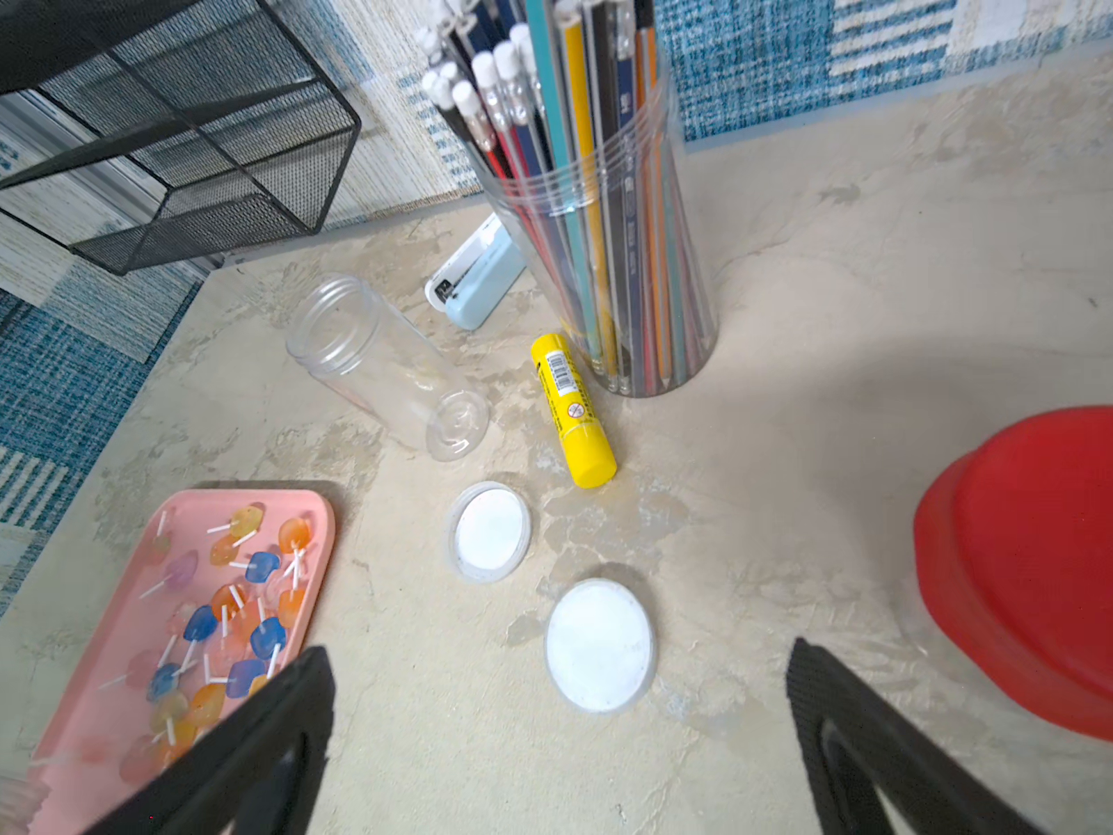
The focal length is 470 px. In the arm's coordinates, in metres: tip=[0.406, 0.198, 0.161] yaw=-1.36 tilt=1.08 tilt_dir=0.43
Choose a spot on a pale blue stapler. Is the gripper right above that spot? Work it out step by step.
Pale blue stapler: at (475, 278)
Spot straight below the gripper: (690, 712)
Gap right in the picture ≈ -0.117 m
Gap up in the picture ≈ 0.263 m
Picture right, in the arm's axes = (cos(yaw), sin(yaw)) = (cos(-1.36), sin(-1.36)) = (0.209, -0.978)
Picture up, in the arm's axes = (-sin(yaw), cos(yaw)) = (0.978, 0.209)
Move = gap right × picture right + gap up × picture up = -0.117 × (0.209, -0.978) + 0.263 × (0.978, 0.209) = (0.233, 0.169) m
New position = tip + move = (0.406, 0.198) + (0.233, 0.169) = (0.639, 0.367) m
Distance to move = √(0.233² + 0.169²) = 0.288 m
Lined up (within 0.02 m)? 0.288 ≥ 0.02, so no
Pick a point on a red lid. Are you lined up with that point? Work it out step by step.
Red lid: at (1089, 578)
Spot straight below the gripper: (690, 712)
Gap right in the picture ≈ 0.108 m
Gap up in the picture ≈ 0.019 m
Picture right, in the arm's axes = (cos(yaw), sin(yaw)) = (cos(-1.36), sin(-1.36)) = (0.209, -0.978)
Picture up, in the arm's axes = (-sin(yaw), cos(yaw)) = (0.978, 0.209)
Move = gap right × picture right + gap up × picture up = 0.108 × (0.209, -0.978) + 0.019 × (0.978, 0.209) = (0.041, -0.102) m
New position = tip + move = (0.406, 0.198) + (0.041, -0.102) = (0.447, 0.096) m
Distance to move = √(0.041² + (-0.102)²) = 0.110 m
Lined up (within 0.02 m)? 0.110 ≥ 0.02, so no
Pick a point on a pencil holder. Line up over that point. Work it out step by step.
Pencil holder: at (611, 253)
Spot straight below the gripper: (690, 712)
Gap right in the picture ≈ 0.007 m (measured parallel to the ground, though from here the point appears left of the landing spot)
Gap up in the picture ≈ 0.153 m
Picture right, in the arm's axes = (cos(yaw), sin(yaw)) = (cos(-1.36), sin(-1.36)) = (0.209, -0.978)
Picture up, in the arm's axes = (-sin(yaw), cos(yaw)) = (0.978, 0.209)
Move = gap right × picture right + gap up × picture up = 0.007 × (0.209, -0.978) + 0.153 × (0.978, 0.209) = (0.151, 0.025) m
New position = tip + move = (0.406, 0.198) + (0.151, 0.025) = (0.557, 0.223) m
Distance to move = √(0.151² + 0.025²) = 0.153 m
Lined up before moving (within 0.02 m)? 0.153 ≥ 0.02, so no
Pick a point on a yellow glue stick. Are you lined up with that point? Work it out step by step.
Yellow glue stick: at (572, 407)
Spot straight below the gripper: (690, 712)
Gap right in the picture ≈ -0.042 m
Gap up in the picture ≈ 0.141 m
Picture right, in the arm's axes = (cos(yaw), sin(yaw)) = (cos(-1.36), sin(-1.36)) = (0.209, -0.978)
Picture up, in the arm's axes = (-sin(yaw), cos(yaw)) = (0.978, 0.209)
Move = gap right × picture right + gap up × picture up = -0.042 × (0.209, -0.978) + 0.141 × (0.978, 0.209) = (0.129, 0.071) m
New position = tip + move = (0.406, 0.198) + (0.129, 0.071) = (0.535, 0.269) m
Distance to move = √(0.129² + 0.071²) = 0.147 m
Lined up (within 0.02 m)? 0.147 ≥ 0.02, so no
